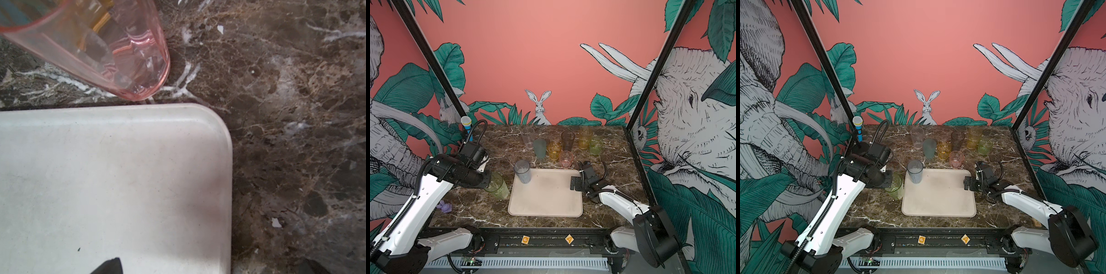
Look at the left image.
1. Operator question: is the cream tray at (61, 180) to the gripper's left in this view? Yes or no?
Yes
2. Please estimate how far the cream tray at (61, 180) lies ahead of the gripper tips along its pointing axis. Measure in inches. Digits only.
3.2
